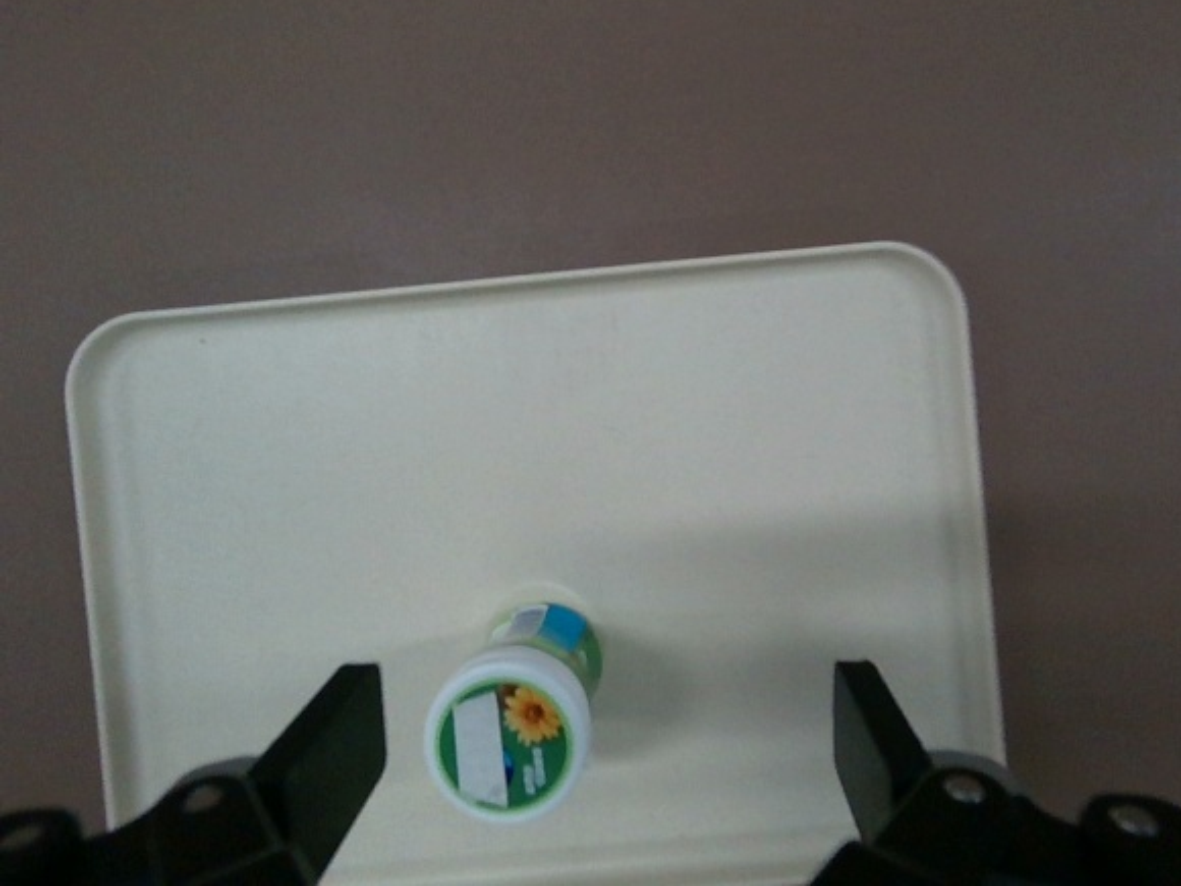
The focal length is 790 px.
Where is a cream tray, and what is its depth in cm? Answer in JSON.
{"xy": [611, 438], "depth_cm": 34.0}
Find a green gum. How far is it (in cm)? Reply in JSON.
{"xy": [514, 736], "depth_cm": 26.0}
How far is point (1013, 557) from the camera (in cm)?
34.1
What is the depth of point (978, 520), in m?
0.339
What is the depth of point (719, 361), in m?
0.340
